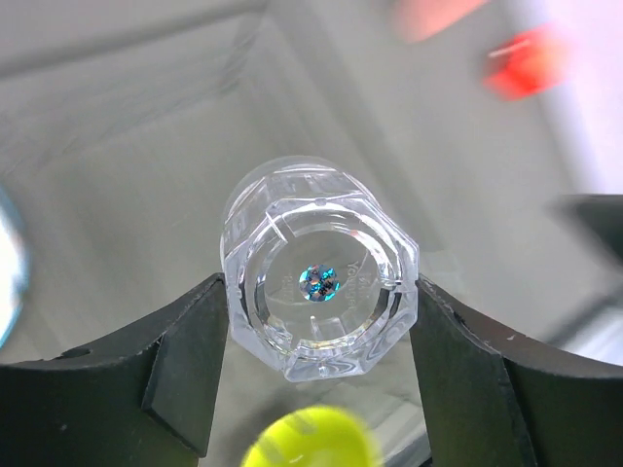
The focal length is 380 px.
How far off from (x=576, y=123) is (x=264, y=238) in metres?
0.691

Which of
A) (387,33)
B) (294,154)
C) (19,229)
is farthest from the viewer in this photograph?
(387,33)

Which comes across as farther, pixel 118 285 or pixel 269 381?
pixel 269 381

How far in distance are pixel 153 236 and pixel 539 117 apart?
1.888 feet

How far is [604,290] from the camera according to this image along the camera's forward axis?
0.597m

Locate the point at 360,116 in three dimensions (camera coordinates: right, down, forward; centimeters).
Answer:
(5.1, -13.7, 44.1)

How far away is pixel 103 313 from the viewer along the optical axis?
312mm

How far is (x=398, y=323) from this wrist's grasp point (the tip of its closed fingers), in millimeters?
35

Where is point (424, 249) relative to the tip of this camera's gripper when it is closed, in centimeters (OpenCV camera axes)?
(12.9, -0.1, 30.6)

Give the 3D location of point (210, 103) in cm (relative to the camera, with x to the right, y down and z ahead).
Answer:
(-10.3, -12.8, 37.0)

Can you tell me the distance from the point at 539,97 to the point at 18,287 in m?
0.695

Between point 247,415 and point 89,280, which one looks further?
point 247,415

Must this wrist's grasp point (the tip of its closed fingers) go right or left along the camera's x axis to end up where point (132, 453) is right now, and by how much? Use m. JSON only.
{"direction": "left", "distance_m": 0.038}

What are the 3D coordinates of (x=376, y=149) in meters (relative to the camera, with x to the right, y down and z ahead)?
(0.070, -0.099, 0.445)

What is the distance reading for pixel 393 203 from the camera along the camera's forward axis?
446mm

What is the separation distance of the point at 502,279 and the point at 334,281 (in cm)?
45.2

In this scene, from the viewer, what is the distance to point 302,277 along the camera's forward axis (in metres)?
0.126

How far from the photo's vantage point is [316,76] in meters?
0.423

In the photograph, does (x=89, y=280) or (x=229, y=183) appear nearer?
(x=89, y=280)

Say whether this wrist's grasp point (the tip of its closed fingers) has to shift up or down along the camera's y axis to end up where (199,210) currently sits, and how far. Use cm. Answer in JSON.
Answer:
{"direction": "up", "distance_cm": 4.1}

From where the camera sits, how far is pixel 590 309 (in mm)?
576

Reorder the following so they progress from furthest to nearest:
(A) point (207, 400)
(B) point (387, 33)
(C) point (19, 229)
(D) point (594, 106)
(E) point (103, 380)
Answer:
(D) point (594, 106), (B) point (387, 33), (C) point (19, 229), (A) point (207, 400), (E) point (103, 380)

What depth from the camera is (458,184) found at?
491 millimetres

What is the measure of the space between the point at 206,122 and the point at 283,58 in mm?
116

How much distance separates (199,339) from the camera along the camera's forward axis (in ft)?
0.357

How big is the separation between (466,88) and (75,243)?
502 millimetres

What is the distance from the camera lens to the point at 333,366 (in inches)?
5.10
